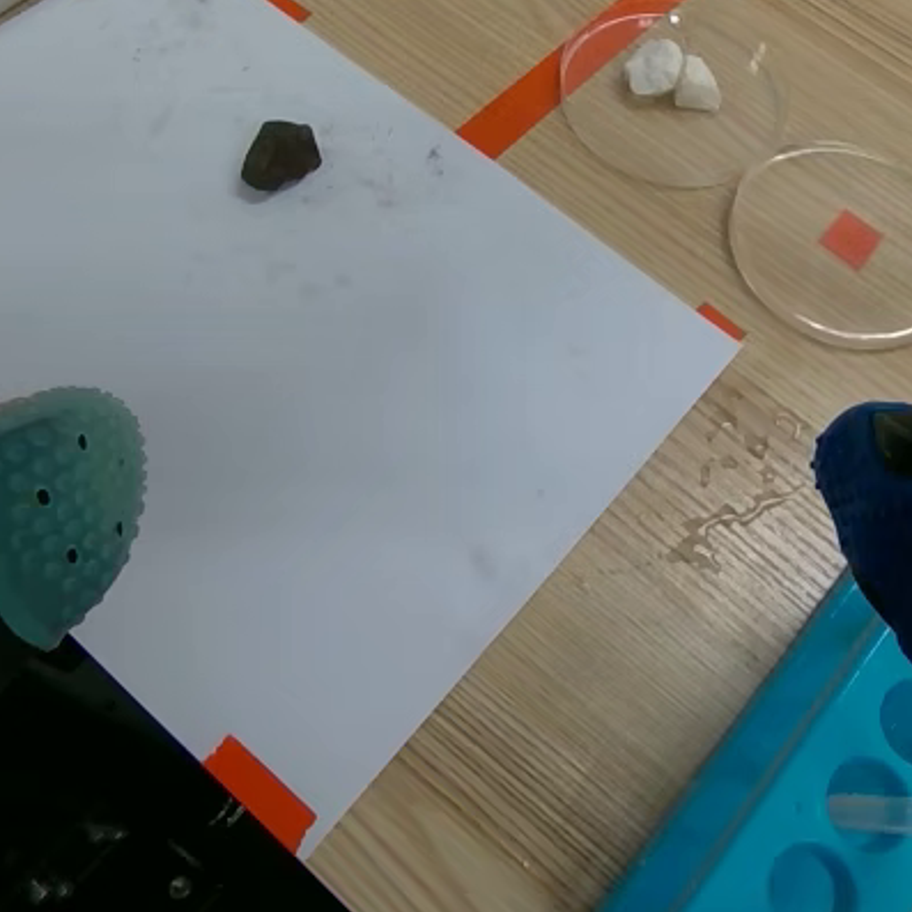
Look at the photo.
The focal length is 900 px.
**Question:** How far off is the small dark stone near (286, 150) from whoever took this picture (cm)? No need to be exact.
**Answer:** About 31 cm

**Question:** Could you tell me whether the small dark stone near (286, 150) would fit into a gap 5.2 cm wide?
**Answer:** Yep

